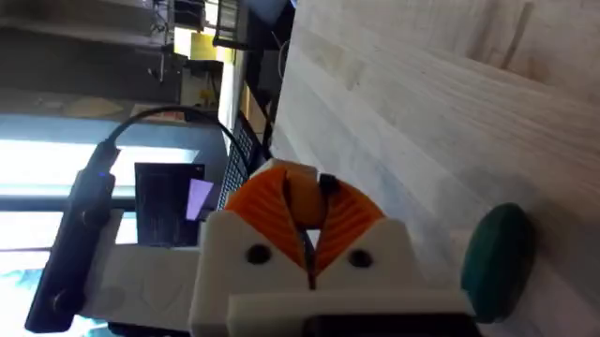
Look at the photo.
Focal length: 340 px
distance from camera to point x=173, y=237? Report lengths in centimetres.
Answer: 201.9 cm
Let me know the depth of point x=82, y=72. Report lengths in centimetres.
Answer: 478.2 cm
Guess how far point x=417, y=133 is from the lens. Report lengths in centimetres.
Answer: 34.2 cm
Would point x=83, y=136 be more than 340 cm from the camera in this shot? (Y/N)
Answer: N
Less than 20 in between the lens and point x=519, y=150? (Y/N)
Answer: Y
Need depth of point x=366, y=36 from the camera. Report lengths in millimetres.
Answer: 452 mm
